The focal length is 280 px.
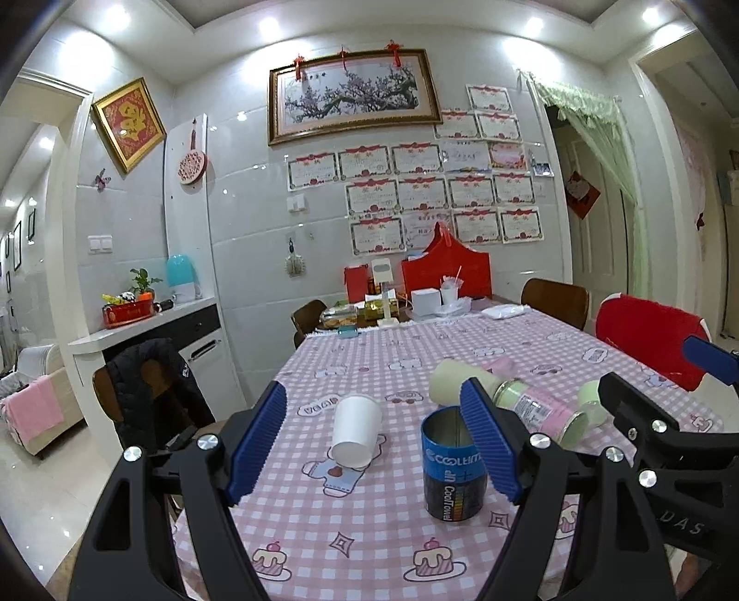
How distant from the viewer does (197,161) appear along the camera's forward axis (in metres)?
1.279

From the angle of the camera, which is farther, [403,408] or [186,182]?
[186,182]

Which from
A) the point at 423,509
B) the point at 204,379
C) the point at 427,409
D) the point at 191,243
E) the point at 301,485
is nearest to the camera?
the point at 423,509

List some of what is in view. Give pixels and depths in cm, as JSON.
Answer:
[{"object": "upright blue tin", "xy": [453, 464], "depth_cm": 20.1}, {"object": "pink checked tablecloth", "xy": [369, 522], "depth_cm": 23.8}, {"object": "white paper cup", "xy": [354, 432], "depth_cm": 33.2}]

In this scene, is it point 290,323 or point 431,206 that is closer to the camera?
point 431,206

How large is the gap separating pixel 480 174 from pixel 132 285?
76.98 inches

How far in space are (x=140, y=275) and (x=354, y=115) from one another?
140.2 cm

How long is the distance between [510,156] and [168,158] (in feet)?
6.915

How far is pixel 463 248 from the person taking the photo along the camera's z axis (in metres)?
1.228

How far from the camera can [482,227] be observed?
1.410 m

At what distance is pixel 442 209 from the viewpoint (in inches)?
55.07

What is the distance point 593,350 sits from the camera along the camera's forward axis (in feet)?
1.682

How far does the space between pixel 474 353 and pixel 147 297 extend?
52.19 inches

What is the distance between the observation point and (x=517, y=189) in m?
1.357

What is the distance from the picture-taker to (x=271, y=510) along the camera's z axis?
0.256 m

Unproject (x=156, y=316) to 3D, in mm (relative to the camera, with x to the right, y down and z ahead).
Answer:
(-954, 33, 1003)

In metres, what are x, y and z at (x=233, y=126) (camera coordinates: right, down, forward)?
(-0.826, -1.097, 1.310)

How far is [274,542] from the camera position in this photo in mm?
209
